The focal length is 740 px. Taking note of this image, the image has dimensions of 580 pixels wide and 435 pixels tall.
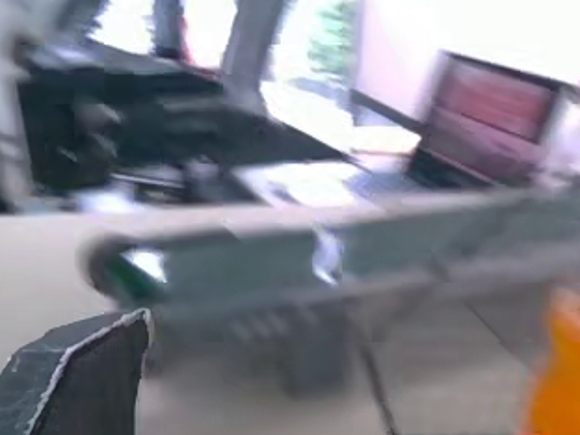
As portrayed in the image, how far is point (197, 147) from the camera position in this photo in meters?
0.270

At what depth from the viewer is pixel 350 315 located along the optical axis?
424 mm

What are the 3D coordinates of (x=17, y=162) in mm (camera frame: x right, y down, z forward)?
(-105, -21, 292)

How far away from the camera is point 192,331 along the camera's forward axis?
1.255 feet

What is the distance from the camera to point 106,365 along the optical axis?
0.086m

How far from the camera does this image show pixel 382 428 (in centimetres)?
40.9

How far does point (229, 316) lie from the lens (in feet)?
1.278

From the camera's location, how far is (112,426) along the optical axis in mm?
86

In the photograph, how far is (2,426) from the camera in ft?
0.217

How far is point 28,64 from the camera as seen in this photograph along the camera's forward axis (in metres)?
0.308
